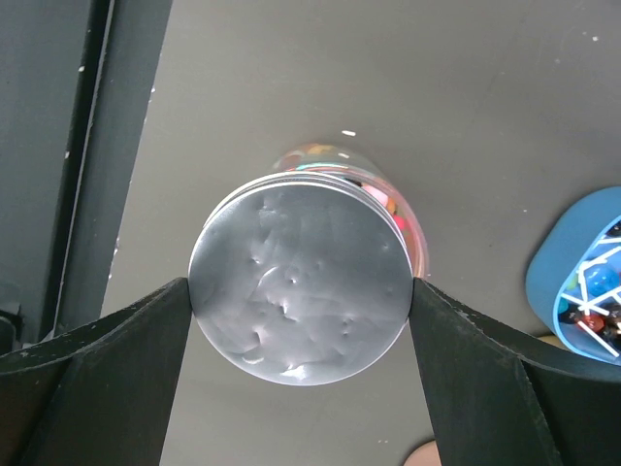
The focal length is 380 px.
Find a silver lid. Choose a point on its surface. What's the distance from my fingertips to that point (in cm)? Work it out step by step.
Where the fingertips would meet: pixel (300, 288), depth ~ 14.9 cm
Silver lid: pixel (301, 269), depth ~ 14.0 cm
Ahead = object depth - fingertip depth = 14.0 - 14.9 = -0.9 cm
Right of the fingertips ~ 0.0 cm
Down from the fingertips ~ -0.8 cm
Straight-line distance = sqrt(ahead**2 + right**2 + down**2) = sqrt((-0.9)**2 + 0.0**2 + (-0.8)**2) = 1.2 cm
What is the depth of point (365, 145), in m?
0.230
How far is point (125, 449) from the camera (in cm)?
9.2
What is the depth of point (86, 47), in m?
0.216
